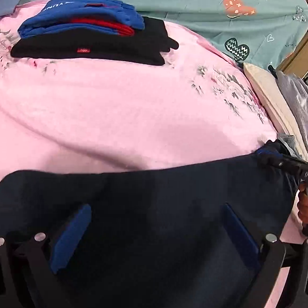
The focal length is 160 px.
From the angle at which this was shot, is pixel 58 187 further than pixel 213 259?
No

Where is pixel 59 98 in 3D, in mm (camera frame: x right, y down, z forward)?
(-110, -66, 160)

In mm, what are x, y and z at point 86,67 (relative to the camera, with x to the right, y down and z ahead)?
(-99, -128, 204)

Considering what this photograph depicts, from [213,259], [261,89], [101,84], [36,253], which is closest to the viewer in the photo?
[36,253]

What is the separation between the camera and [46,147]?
0.128 m

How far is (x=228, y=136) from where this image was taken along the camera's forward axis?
264 mm

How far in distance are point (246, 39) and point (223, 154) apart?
2.249 ft

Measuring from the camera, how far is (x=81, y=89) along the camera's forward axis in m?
0.180

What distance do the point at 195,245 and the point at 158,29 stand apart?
0.392 m

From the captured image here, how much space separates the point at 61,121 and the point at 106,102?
0.061 metres

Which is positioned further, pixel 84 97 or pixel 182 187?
pixel 84 97

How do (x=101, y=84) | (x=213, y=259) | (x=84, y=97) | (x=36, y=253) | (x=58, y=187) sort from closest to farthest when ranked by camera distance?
1. (x=36, y=253)
2. (x=58, y=187)
3. (x=213, y=259)
4. (x=84, y=97)
5. (x=101, y=84)

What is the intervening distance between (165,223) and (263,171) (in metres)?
0.185

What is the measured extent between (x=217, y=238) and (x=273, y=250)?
3.50 inches

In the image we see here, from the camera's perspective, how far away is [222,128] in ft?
0.877

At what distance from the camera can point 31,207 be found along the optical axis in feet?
0.260

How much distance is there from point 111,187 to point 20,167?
3.44 inches

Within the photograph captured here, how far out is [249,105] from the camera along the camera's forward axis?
16.33 inches

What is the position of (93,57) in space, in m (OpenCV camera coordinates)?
(-0.098, -0.156, 0.217)

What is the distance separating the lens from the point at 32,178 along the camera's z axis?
8.7 cm

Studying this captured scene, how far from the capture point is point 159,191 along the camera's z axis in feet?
0.443

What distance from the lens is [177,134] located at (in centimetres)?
20.9

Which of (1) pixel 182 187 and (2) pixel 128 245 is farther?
(1) pixel 182 187
